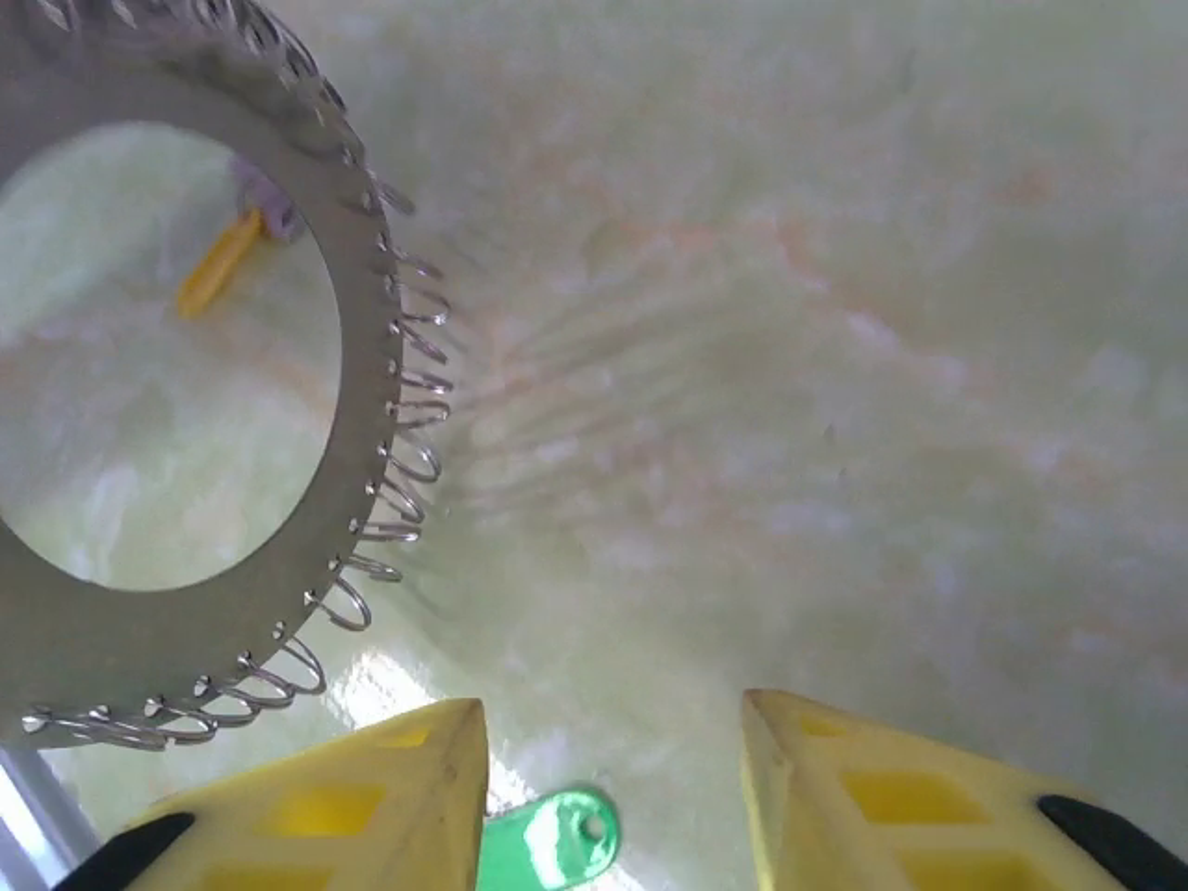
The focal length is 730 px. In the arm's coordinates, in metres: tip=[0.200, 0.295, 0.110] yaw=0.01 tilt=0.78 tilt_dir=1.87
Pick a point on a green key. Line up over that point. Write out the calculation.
Green key: at (557, 839)
Spot straight below the gripper: (720, 699)
Gap right in the image ≈ -0.043 m
Gap up in the image ≈ -0.034 m
Image right, in the arm's axes = (cos(yaw), sin(yaw)) = (cos(0.01), sin(0.01)) = (1.000, 0.010)
Image up, in the arm's axes = (-sin(yaw), cos(yaw)) = (-0.010, 1.000)
Move = gap right * image right + gap up * image up = -0.043 * (1.000, 0.010) + (-0.034) * (-0.010, 1.000) = (-0.043, -0.034) m
Target = tip + move = (0.200, 0.295) + (-0.043, -0.034) = (0.157, 0.261) m
Length of the move = sqrt((-0.043)^2 + (-0.034)^2) = 0.055 m
Lined up before moving (within 0.02 m)? 0.055 >= 0.02, so no
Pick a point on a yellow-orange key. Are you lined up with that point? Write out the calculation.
Yellow-orange key: at (219, 264)
Spot straight below the gripper: (720, 699)
Gap right in the image ≈ -0.171 m
Gap up in the image ≈ 0.155 m
Image right, in the arm's axes = (cos(yaw), sin(yaw)) = (cos(0.01), sin(0.01)) = (1.000, 0.010)
Image up, in the arm's axes = (-sin(yaw), cos(yaw)) = (-0.010, 1.000)
Move = gap right * image right + gap up * image up = -0.171 * (1.000, 0.010) + 0.155 * (-0.010, 1.000) = (-0.173, 0.153) m
Target = tip + move = (0.200, 0.295) + (-0.173, 0.153) = (0.027, 0.448) m
Length of the move = sqrt((-0.173)^2 + 0.153^2) = 0.231 m
Lined up (within 0.02 m)? 0.231 >= 0.02, so no
